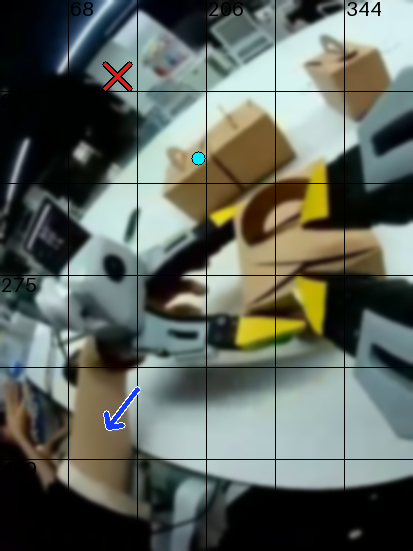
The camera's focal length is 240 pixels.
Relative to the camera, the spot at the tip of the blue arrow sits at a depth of 220 millimeters.
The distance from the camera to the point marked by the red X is 3423 millimeters.
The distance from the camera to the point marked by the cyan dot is 320 millimeters.
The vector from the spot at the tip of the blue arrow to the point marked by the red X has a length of 5577 millimeters.
